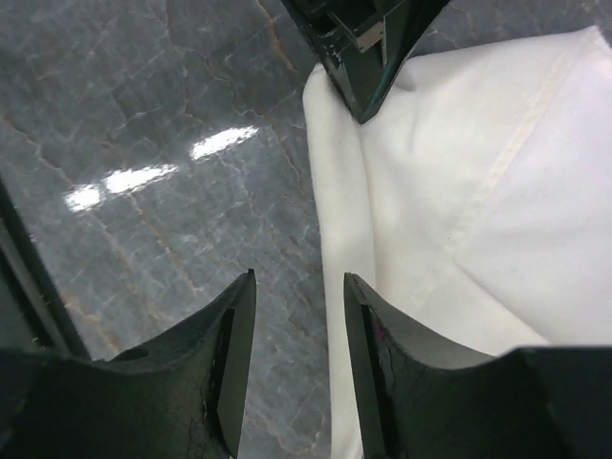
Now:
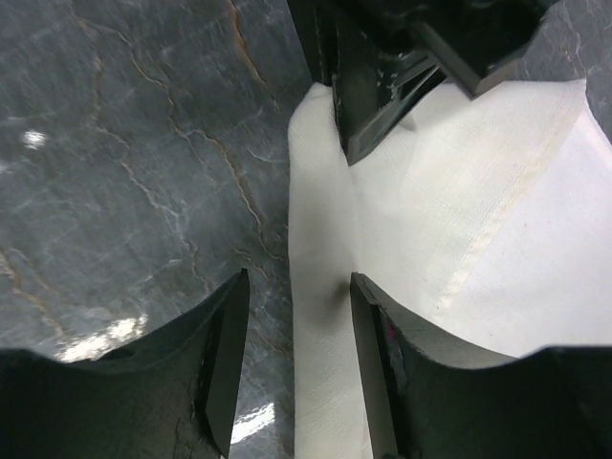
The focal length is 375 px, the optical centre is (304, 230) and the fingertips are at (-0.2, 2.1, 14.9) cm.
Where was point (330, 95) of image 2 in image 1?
[323, 70]
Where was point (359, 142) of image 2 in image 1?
[358, 105]
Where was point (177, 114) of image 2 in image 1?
[236, 100]
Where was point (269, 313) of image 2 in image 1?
[309, 243]
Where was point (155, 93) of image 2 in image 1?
[221, 87]
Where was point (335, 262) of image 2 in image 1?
[352, 212]
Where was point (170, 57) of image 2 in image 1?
[230, 62]
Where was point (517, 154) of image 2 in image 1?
[517, 101]
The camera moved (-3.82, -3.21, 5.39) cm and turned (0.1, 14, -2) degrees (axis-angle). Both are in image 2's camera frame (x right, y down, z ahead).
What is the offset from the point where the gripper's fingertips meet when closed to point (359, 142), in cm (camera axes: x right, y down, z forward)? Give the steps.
Match in image 1: (358, 105)
Lens distortion: small
Without the rotation = (358, 105) rotated by (-0.1, -14, 2) degrees = (270, 107)
Shift in x = 270 - 359 = -89 px
Pixels from centre = 270 - 304 = -34 px
Depth = (focal length · move right - pixels from centre · move ahead) / shift = (375 · (-3.82) - (-34) · 5.39) / (-89) = (-1432.5 - (-183.26)) / (-89) = -1249.24 / (-89) = 14.0 cm
Right of the camera = (x - centre x) · depth / focal length = (359 - 304) · 14.0 / 375 = 2.1 cm
Down from the camera = (y - centre y) · depth / focal length = (142 - 230) · 14.0 / 375 = -3.3 cm
From the fingertips = (right, down, depth) - fingertips = (2.1, -3.3, 14.0) - (-0.2, 2.1, 14.9) = (2.3, -5.4, -0.9) cm
Between the fingers? no
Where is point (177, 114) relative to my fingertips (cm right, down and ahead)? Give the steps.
Match in image 1: (236, 100)
Lens distortion: small
Without the rotation = (236, 100) rotated by (-0.1, -14, 2) degrees = (140, 87)
Shift in x = 140 - 177 = -37 px
Pixels from centre = 140 - 304 = -164 px
Depth = (focal length · move right - pixels from centre · move ahead) / shift = (375 · (-3.82) - (-164) · 5.39) / (-37) = (-1432.5 - (-883.96)) / (-37) = -548.54 / (-37) = 14.8 cm
Right of the camera = (x - centre x) · depth / focal length = (177 - 304) · 14.8 / 375 = -5.0 cm
Down from the camera = (y - centre y) · depth / focal length = (114 - 230) · 14.8 / 375 = -4.6 cm
From the fingertips = (right, down, depth) - fingertips = (-5.0, -4.6, 14.8) - (-0.2, 2.1, 14.9) = (-4.8, -6.7, -0.1) cm
Between the fingers? no
